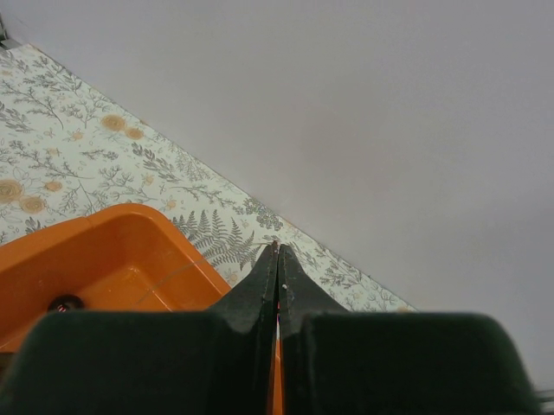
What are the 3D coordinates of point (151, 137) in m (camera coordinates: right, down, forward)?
(-0.230, -0.131, 0.604)

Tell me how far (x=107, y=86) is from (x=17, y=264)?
1.313ft

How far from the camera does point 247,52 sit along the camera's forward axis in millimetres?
435

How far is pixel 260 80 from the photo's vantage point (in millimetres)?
453

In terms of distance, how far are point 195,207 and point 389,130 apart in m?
0.321

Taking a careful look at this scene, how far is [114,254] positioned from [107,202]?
0.119m

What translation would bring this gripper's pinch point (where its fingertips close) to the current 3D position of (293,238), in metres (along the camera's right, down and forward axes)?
(0.024, 0.028, 0.441)

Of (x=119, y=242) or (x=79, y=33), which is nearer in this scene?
(x=119, y=242)

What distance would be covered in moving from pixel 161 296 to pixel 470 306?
1.545ft

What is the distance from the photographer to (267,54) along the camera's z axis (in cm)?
42.2

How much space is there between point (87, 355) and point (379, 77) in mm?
406

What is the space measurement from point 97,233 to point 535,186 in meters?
0.495

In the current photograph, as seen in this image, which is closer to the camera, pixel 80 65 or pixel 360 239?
pixel 360 239

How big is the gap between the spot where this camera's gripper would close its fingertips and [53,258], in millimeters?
311

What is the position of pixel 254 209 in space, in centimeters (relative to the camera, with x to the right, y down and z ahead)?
(-4.6, -0.3, 59.6)

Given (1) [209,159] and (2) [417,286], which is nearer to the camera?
(2) [417,286]

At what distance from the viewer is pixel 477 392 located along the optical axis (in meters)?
0.029

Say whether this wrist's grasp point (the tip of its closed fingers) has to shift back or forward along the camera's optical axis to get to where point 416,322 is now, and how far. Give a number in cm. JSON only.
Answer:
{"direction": "back", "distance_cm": 11.6}

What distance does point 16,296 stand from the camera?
343mm

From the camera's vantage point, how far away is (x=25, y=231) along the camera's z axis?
440 mm

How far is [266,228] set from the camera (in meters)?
0.581

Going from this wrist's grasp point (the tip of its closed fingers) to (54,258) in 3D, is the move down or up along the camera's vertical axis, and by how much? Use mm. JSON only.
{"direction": "down", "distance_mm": 30}

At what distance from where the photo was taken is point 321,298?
87 millimetres

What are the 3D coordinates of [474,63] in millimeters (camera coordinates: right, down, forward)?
(191, -145, 330)

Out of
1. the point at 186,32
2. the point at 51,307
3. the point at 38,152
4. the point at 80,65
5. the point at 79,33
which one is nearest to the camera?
the point at 51,307

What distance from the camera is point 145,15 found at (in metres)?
0.468

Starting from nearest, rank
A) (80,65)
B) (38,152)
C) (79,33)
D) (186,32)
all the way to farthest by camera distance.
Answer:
(186,32) → (38,152) → (79,33) → (80,65)
